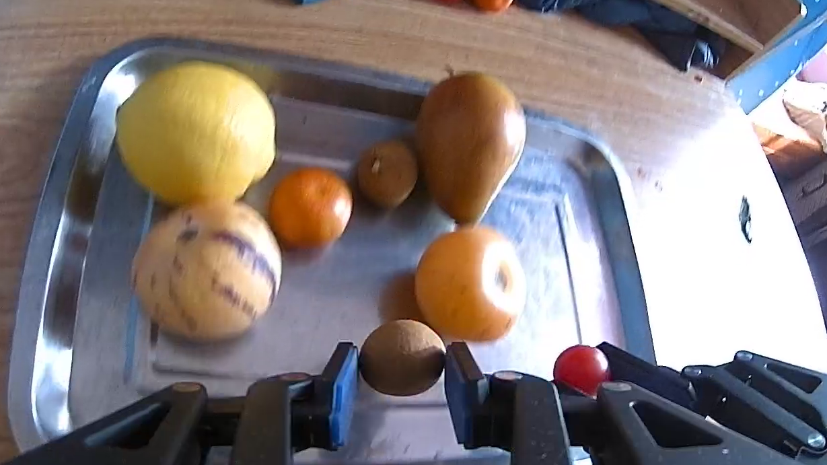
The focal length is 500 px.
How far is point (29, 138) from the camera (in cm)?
17.9
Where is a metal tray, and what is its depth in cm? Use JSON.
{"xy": [87, 352], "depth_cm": 15.9}
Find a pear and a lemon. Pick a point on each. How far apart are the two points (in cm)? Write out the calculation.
Pear: at (472, 125), depth ≈ 21.4 cm
Lemon: at (196, 137), depth ≈ 16.1 cm
Difference across the image ≈ 10.4 cm
Depth difference = 21.4 − 16.1 = 5.3 cm
Straight-line distance = √(difference across the image² + depth difference²) = √(10.4² + 5.3²) = 11.7 cm
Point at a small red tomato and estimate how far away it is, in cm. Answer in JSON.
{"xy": [581, 368], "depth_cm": 19.0}
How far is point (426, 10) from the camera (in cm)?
31.0
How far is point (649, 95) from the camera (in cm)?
37.5
